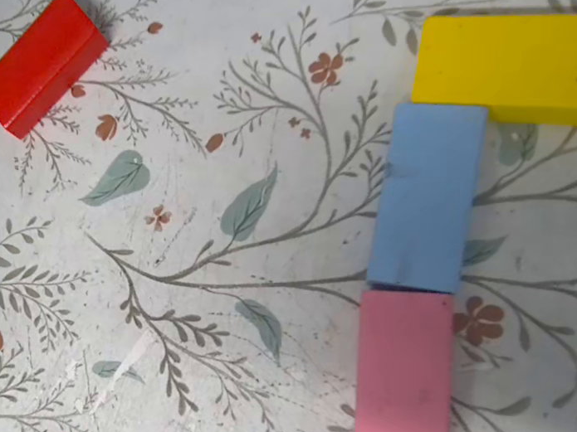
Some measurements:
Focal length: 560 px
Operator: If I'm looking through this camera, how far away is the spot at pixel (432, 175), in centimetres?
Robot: 21.1 centimetres
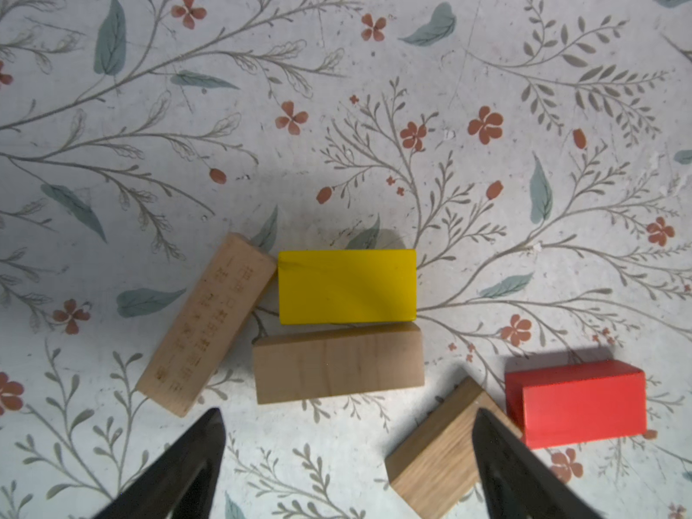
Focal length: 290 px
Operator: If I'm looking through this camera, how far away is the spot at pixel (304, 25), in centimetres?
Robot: 13.3 centimetres
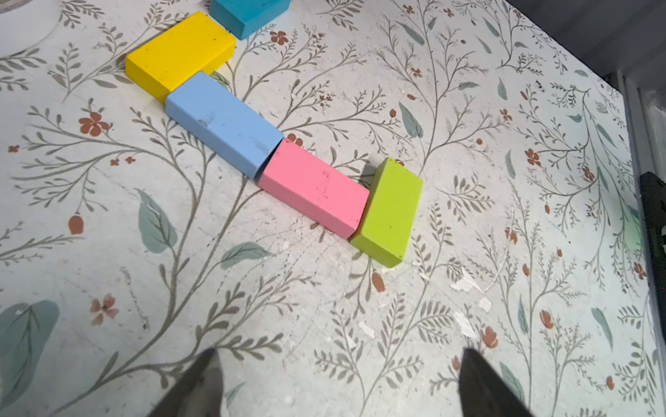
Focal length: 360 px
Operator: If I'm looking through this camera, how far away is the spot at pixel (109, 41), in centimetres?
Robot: 20.4 centimetres
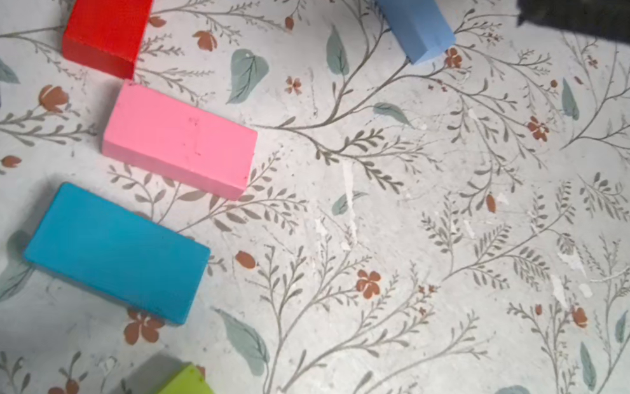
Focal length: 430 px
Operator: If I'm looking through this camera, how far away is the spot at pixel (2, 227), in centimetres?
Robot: 14.2 centimetres
